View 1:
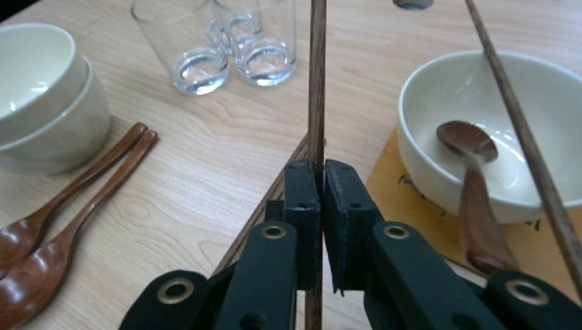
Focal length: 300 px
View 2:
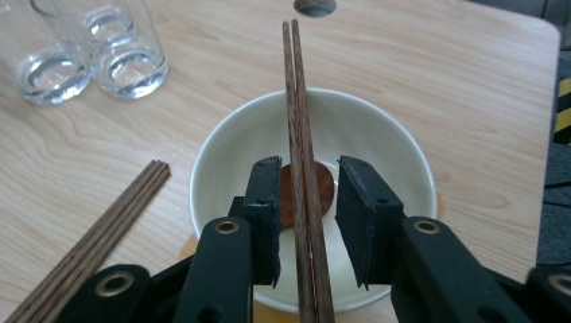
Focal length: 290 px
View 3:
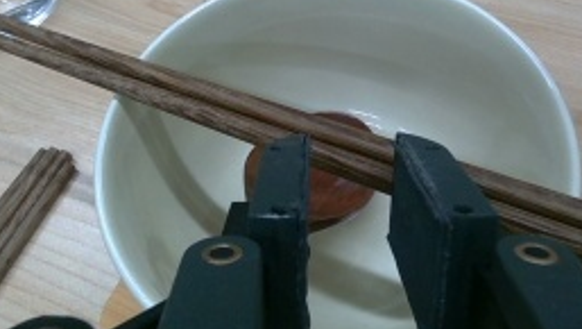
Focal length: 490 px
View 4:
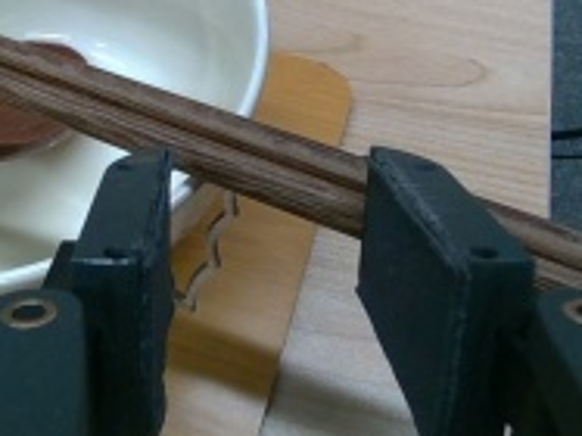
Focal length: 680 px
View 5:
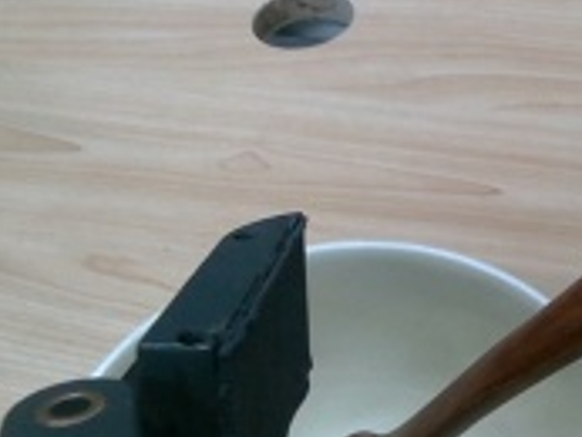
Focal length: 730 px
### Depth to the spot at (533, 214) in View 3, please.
9.1 cm from the camera.

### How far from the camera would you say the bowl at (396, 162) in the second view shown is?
Depth: 16.5 cm.

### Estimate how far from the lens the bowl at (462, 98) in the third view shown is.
Roughly 15.5 cm.

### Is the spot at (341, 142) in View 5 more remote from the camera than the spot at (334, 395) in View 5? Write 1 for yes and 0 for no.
1

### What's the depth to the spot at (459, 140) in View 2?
That's 23.7 cm.

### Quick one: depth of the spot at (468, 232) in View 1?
That's 9.5 cm.

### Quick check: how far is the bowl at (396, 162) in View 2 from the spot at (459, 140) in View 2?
Estimated: 10.8 cm.

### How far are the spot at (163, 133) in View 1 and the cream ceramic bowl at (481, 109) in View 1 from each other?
The distance is about 27.7 cm.

